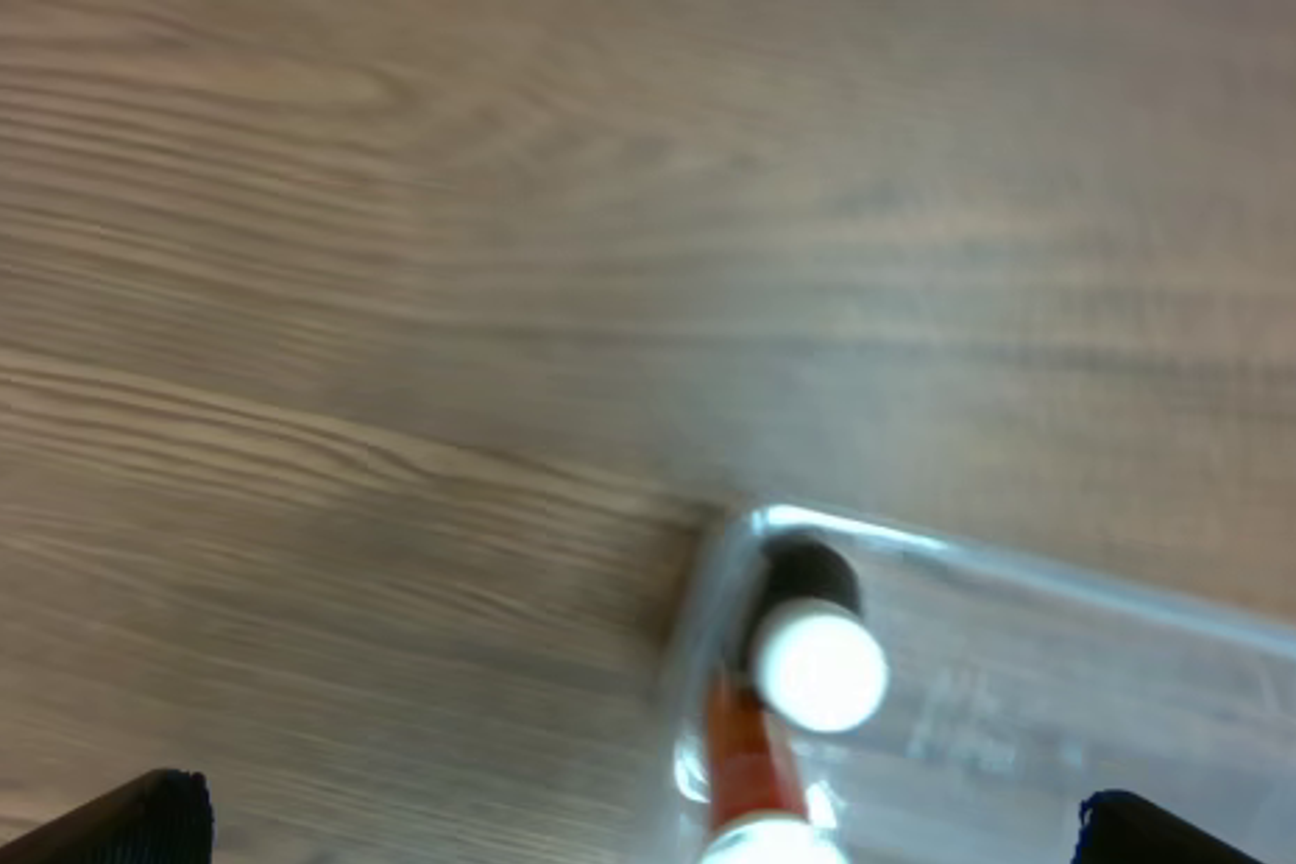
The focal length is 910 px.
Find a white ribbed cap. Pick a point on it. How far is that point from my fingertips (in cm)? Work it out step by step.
Where the fingertips would meet: pixel (630, 824), depth ≈ 9.5 cm
White ribbed cap: pixel (818, 653), depth ≈ 21.9 cm
Forward = object depth - fingertip depth = 21.9 - 9.5 = 12.4 cm
Right of the fingertips ≈ 4.4 cm
Down from the fingertips ≈ 0.2 cm
Straight-line distance = √(forward² + right² + down²) = √(12.4² + 4.4² + 0.2²) = 13.2 cm
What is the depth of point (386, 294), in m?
0.325
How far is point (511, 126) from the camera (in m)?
0.320
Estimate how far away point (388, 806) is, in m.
0.340
